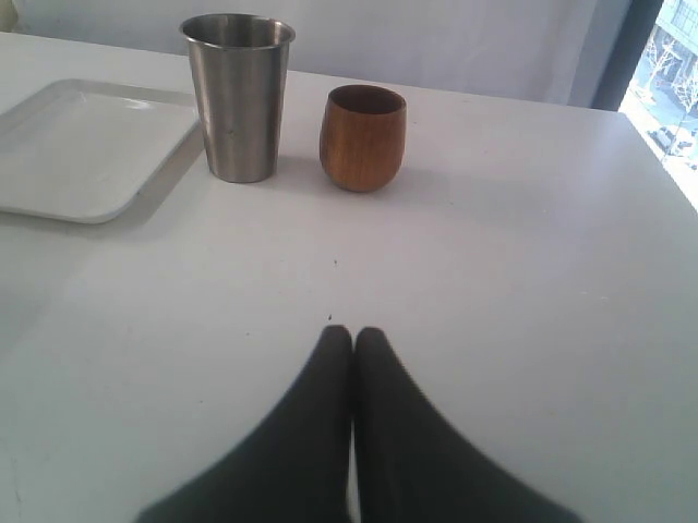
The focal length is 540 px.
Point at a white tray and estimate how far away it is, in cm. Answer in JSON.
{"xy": [83, 142], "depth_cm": 52.2}
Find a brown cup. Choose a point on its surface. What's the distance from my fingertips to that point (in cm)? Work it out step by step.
Where the fingertips would meet: at (354, 388), depth ≈ 12.0 cm
Brown cup: at (362, 136), depth ≈ 44.6 cm
Forward = object depth - fingertip depth = 44.6 - 12.0 = 32.6 cm
Right of the fingertips ≈ 1.1 cm
Down from the fingertips ≈ -11.8 cm
Straight-line distance = √(forward² + right² + down²) = √(32.6² + 1.1² + (-11.8)²) = 34.7 cm
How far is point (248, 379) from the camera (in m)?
0.311
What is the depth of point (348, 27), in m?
0.725
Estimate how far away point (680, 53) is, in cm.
192.5
